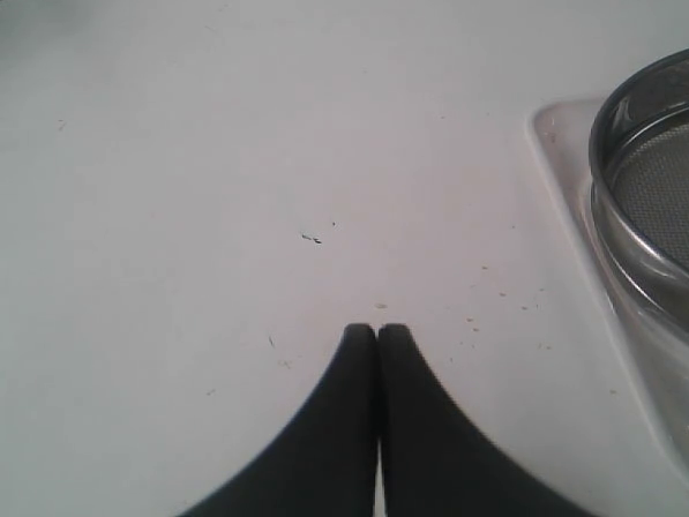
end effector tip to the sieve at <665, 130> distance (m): 0.287
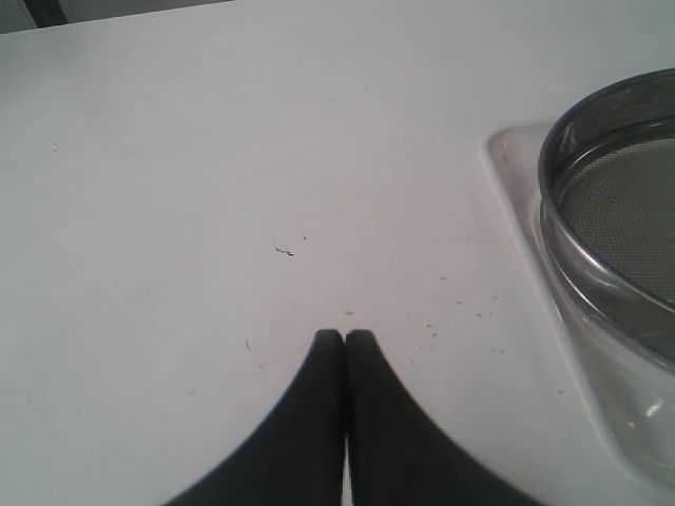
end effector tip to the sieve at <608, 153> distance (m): 0.287
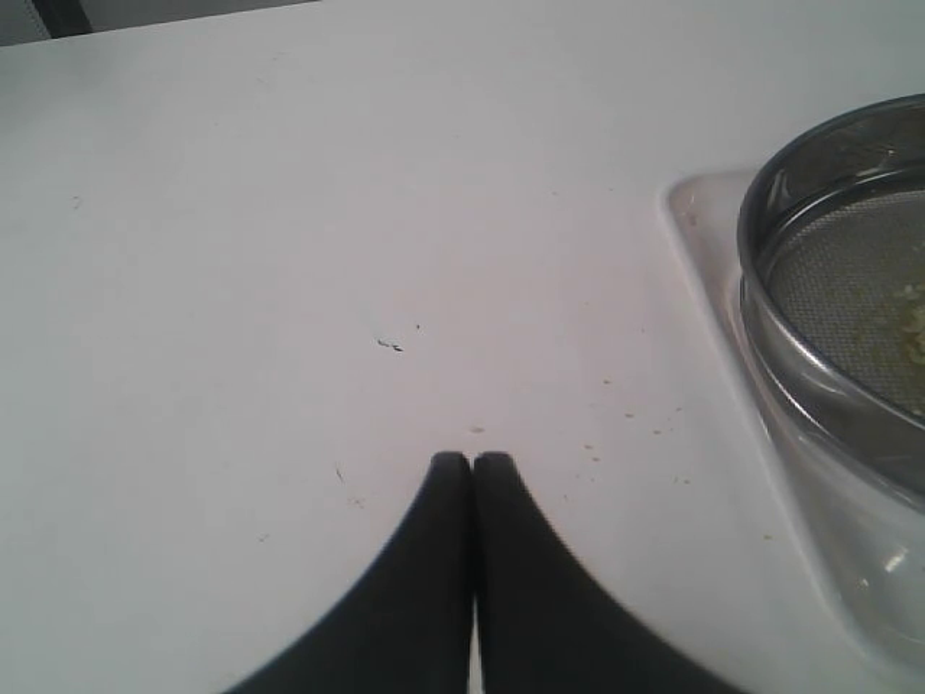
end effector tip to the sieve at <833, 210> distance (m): 0.287
